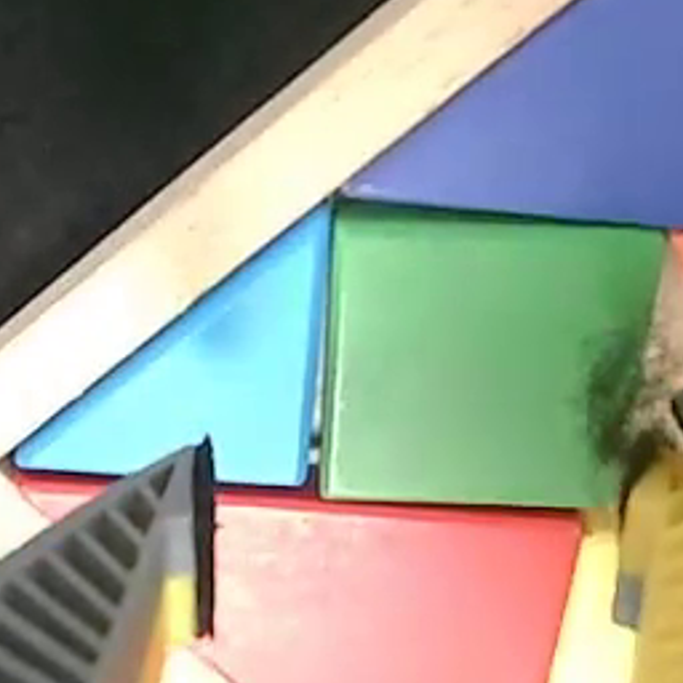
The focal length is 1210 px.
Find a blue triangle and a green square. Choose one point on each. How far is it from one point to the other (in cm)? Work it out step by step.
Blue triangle: at (225, 374), depth ≈ 13.3 cm
Green square: at (473, 326), depth ≈ 12.9 cm
Gap in the image plane ≈ 2.7 cm
Depth gap = 13.3 − 12.9 = 0.4 cm
Total distance = √(gap in the image plane² + depth gap²) = √(2.7² + 0.4²) = 2.7 cm
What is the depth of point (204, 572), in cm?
11.5
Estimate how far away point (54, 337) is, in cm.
13.0
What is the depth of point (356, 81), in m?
0.115
